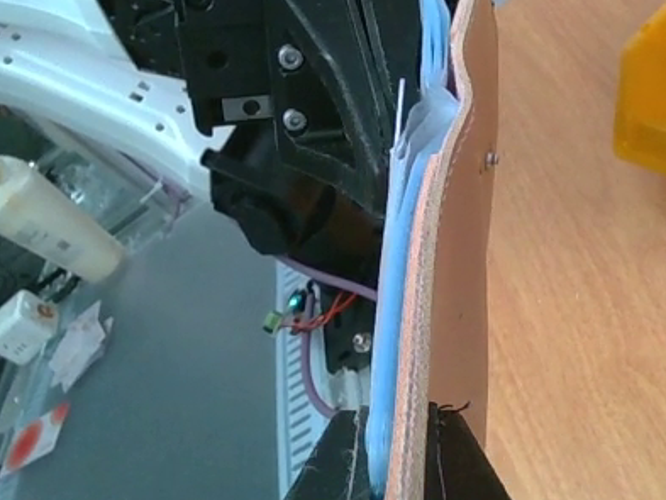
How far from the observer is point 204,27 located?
197mm

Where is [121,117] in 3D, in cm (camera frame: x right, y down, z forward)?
(-13.5, -8.5, 43.6)

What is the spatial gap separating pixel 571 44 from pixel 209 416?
1.388ft

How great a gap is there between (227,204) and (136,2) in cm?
16.2

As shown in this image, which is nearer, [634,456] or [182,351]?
[634,456]

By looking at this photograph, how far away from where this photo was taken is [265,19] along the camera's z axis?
196 mm

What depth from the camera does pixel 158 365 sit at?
65.1 centimetres

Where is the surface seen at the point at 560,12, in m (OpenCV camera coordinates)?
(0.201, -0.211, 0.564)

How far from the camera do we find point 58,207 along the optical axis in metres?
0.781

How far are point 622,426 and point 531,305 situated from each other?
99 mm

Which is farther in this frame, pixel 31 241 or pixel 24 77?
pixel 31 241

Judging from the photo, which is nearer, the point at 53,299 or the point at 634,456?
the point at 634,456

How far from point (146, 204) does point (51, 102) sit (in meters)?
0.463

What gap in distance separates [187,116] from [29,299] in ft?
1.676

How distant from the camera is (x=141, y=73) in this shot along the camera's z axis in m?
0.444

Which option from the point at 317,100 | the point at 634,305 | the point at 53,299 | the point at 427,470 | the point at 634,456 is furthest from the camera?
the point at 53,299

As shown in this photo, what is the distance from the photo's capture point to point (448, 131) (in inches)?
4.13

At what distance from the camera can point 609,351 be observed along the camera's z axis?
0.353 metres

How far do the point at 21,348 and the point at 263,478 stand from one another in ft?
1.594

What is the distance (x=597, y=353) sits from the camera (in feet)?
1.173

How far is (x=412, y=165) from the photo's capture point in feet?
0.345

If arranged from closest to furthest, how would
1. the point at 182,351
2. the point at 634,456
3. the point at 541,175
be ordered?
1. the point at 634,456
2. the point at 541,175
3. the point at 182,351

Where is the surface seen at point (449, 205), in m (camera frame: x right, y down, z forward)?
(0.018, -0.007, 0.101)
